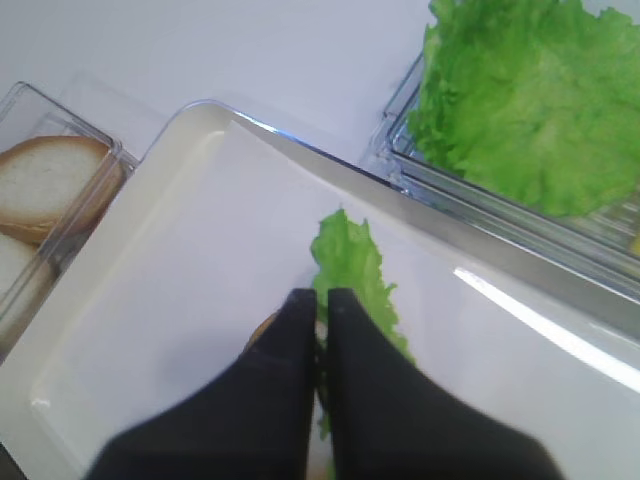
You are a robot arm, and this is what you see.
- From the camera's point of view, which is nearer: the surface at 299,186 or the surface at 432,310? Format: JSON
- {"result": "surface at 432,310"}
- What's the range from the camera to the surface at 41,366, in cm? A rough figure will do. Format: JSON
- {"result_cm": 34}
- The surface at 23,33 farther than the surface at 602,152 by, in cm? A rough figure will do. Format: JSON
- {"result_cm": 26}
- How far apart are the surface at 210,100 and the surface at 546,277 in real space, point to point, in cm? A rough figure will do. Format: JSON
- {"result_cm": 23}
